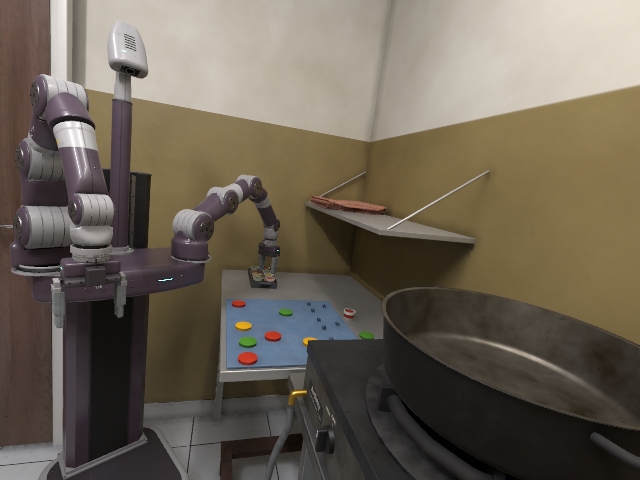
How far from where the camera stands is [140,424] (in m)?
1.256

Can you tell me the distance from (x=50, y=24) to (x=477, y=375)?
5.813 ft

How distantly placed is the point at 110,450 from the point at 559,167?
169.1 centimetres

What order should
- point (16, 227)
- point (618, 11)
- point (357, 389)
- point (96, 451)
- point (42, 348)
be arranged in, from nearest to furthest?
point (357, 389) → point (618, 11) → point (16, 227) → point (96, 451) → point (42, 348)

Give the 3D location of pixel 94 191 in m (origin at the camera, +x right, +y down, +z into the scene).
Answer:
(-0.450, -0.097, 0.641)

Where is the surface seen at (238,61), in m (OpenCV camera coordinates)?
(-0.378, -0.828, 1.488)

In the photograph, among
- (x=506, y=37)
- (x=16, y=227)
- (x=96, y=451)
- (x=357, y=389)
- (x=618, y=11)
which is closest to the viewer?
(x=357, y=389)

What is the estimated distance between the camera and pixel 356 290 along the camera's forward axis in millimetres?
1593

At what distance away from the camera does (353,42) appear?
161.6cm

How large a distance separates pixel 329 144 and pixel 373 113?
0.973 feet

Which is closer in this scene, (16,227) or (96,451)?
(16,227)

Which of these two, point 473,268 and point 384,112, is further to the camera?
point 384,112

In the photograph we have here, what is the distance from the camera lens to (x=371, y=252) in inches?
63.90

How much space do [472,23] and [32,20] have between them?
5.135 feet

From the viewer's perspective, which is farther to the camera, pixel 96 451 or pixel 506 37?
pixel 96 451

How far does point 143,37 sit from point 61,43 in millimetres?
301

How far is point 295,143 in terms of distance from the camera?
163.4 cm

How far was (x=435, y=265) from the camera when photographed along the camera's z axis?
3.739 feet

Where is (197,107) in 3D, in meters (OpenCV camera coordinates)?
(-0.564, -0.610, 1.478)

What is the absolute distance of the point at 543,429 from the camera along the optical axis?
317 mm

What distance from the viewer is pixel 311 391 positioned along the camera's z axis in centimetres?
67.4

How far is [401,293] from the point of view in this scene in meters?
0.626

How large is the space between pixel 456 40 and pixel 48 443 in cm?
241.8
